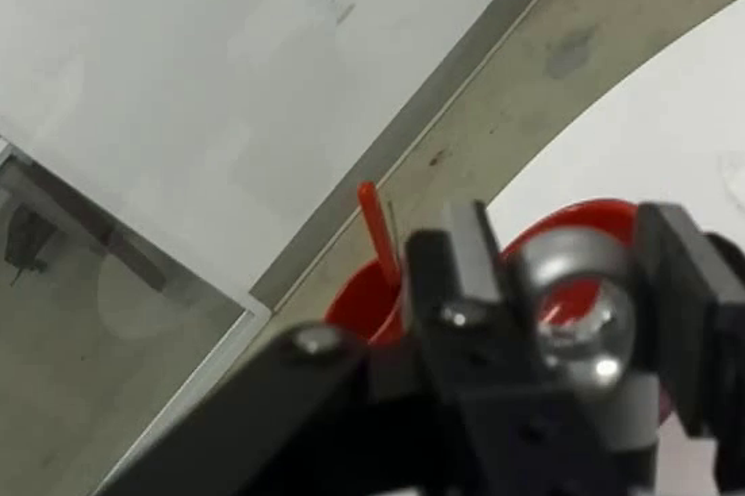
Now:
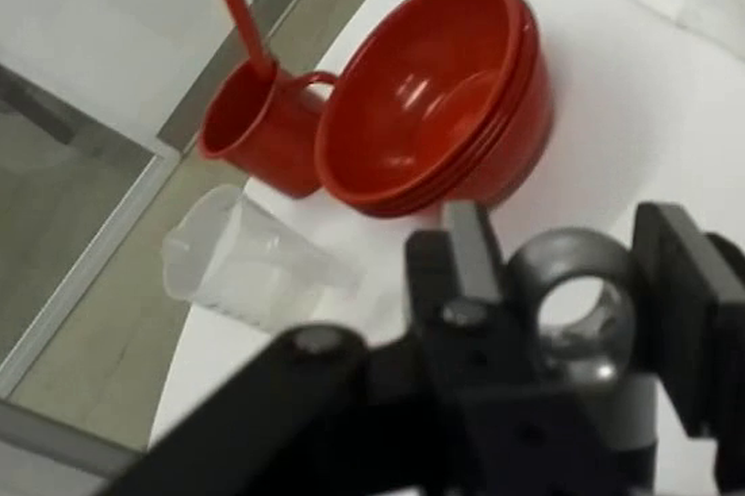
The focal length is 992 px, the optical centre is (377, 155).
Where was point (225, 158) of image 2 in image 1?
hidden
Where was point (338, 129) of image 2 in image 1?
hidden
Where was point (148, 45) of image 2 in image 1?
[248, 199]
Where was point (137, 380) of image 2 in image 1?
out of view
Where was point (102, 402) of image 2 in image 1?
out of view
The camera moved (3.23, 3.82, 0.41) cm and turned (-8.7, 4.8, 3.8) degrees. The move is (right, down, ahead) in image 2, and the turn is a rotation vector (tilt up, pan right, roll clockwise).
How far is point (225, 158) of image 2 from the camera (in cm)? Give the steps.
In image 1: hidden, so can't triangulate
Depth by eye ≈ 73.2 cm
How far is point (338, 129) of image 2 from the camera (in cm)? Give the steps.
In image 1: hidden, so can't triangulate
Depth by eye ≈ 65.1 cm
